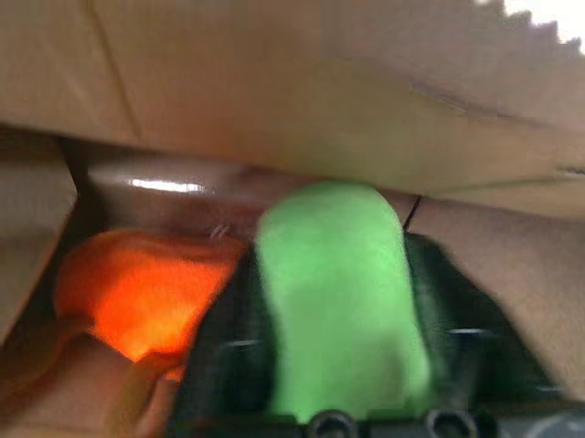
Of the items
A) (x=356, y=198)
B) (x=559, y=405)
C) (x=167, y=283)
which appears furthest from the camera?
(x=167, y=283)

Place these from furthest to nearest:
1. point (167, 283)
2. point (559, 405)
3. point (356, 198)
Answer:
1. point (167, 283)
2. point (356, 198)
3. point (559, 405)

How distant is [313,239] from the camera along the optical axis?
7.7 centimetres

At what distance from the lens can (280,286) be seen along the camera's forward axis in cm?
7.4

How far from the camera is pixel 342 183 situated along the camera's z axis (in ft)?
0.284

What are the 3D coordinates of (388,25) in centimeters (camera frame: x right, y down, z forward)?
(2.0, -3.9, 7.2)

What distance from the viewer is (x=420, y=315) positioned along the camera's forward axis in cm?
7.2

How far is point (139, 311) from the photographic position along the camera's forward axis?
0.449ft

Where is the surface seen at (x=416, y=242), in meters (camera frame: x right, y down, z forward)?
(0.030, 0.005, 0.083)

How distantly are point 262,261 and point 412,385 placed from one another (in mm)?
39

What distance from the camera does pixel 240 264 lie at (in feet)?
0.273

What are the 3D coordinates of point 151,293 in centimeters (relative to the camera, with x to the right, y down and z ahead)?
(-5.2, 2.9, 13.7)

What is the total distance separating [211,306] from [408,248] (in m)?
0.045

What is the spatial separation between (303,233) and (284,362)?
0.027 m

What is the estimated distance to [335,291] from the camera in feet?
0.232

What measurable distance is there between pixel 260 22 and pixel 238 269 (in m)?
0.053

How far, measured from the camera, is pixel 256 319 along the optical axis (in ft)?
0.228

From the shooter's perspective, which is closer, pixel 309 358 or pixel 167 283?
pixel 309 358

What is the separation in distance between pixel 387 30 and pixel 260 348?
68mm

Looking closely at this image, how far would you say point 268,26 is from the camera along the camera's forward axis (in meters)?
0.074

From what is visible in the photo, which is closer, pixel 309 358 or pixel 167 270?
pixel 309 358

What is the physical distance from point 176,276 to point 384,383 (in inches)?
3.80

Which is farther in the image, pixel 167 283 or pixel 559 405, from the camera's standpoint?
pixel 167 283
